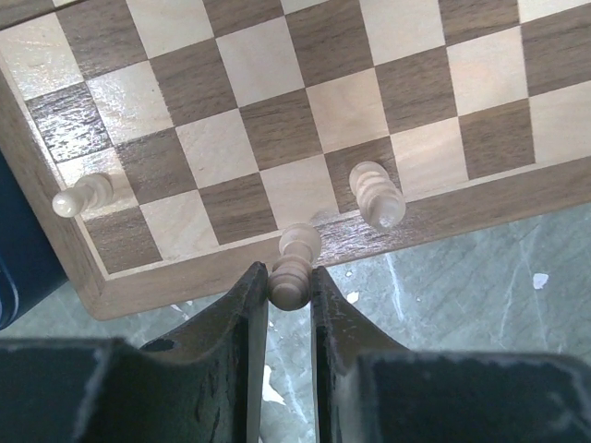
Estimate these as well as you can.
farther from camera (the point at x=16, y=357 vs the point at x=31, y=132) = The point at x=31, y=132
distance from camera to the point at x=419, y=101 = 17.1 cm
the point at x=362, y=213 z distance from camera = 14.4 cm
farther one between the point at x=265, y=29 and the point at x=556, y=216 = The point at x=556, y=216
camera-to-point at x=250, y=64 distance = 17.1 cm
